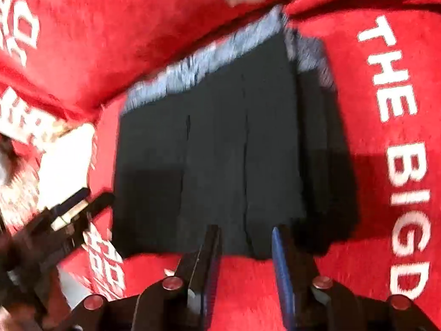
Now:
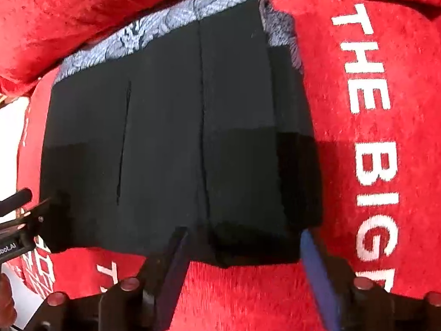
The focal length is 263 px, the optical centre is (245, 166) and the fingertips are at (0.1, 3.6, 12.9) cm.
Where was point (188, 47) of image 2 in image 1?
[233, 80]
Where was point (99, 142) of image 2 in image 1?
[164, 167]
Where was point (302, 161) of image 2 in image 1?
[328, 172]
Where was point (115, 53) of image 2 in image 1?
[174, 88]
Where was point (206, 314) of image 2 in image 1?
[262, 310]
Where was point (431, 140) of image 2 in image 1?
out of view
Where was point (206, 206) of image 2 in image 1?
[244, 212]
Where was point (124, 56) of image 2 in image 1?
[183, 91]
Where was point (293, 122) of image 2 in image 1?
[320, 140]
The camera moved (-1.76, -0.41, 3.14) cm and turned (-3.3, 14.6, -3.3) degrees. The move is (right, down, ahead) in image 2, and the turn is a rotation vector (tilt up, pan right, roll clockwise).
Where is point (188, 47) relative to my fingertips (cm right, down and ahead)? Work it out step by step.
Match in image 1: (233, 80)
Lens distortion: too large to triangulate
Depth ≈ 16.0 cm
Right of the camera ≈ -3.8 cm
Down from the camera ≈ -8.0 cm
Offset = (right, down, depth) − fingertips = (-3.8, -8.0, 16.0) − (0.1, 3.6, 12.9) = (-3.9, -11.6, 3.1) cm
Between the fingers? no
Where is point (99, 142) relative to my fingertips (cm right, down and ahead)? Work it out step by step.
Match in image 1: (164, 167)
Lens distortion: too large to triangulate
Depth ≈ 19.4 cm
Right of the camera ≈ -12.2 cm
Down from the camera ≈ -2.0 cm
Offset = (right, down, depth) − fingertips = (-12.2, -2.0, 19.4) − (0.1, 3.6, 12.9) = (-12.3, -5.6, 6.5) cm
Between the fingers? no
